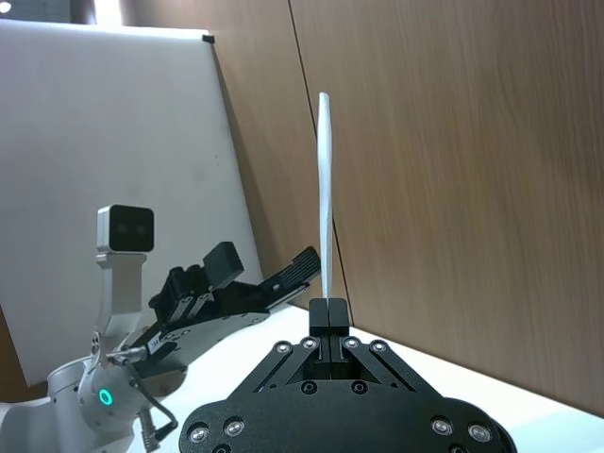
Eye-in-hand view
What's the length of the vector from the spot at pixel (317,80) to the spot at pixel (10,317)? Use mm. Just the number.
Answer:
719
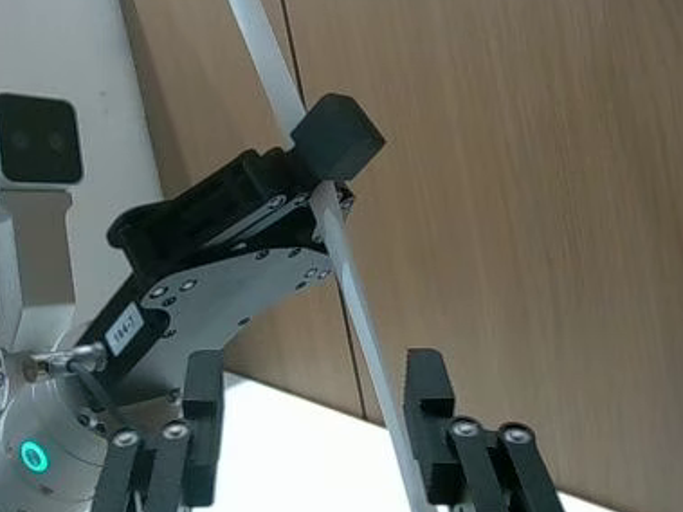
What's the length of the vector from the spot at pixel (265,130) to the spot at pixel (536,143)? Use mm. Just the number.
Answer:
321
